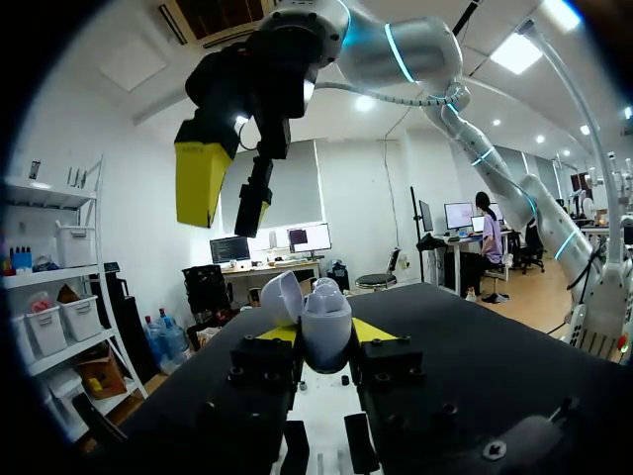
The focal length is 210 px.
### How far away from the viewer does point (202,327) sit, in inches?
67.8

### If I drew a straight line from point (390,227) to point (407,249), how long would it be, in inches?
17.4

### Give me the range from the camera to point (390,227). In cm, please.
295.8

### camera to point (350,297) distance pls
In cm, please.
70.0

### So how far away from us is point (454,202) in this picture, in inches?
108.9

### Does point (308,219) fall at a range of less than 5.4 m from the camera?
Yes

